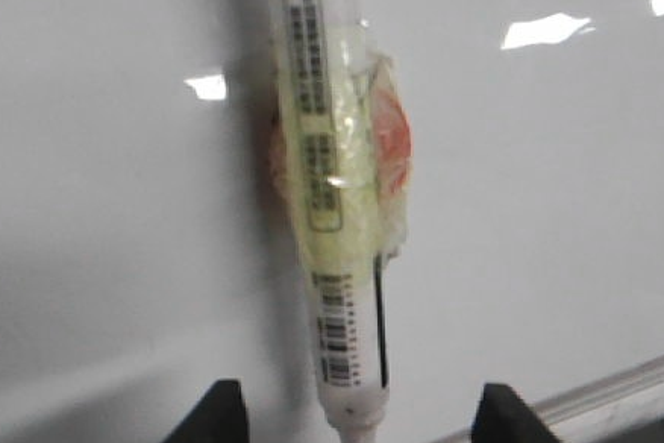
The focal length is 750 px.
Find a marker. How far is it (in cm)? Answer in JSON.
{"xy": [326, 56], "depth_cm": 12.9}
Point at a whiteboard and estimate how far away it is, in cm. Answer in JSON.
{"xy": [632, 185], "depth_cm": 20.0}
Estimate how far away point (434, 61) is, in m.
0.16
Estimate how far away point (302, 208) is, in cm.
13.5
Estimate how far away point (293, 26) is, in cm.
12.8
